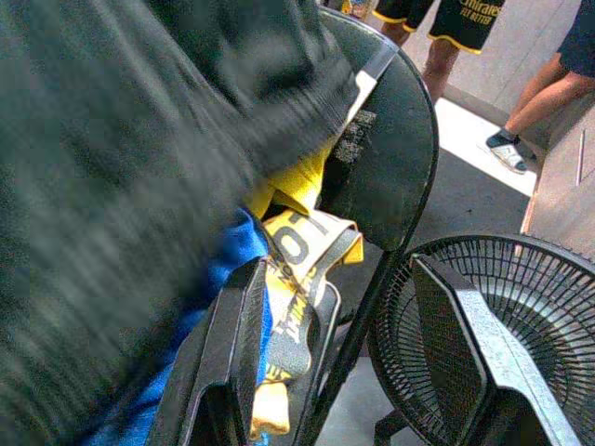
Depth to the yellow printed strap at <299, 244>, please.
195 mm.

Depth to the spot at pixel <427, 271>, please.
100 mm.

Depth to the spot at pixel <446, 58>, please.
1079 mm.

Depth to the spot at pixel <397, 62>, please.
334 mm.

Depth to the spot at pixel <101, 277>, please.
86 mm.

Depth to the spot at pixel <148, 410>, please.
98 mm.

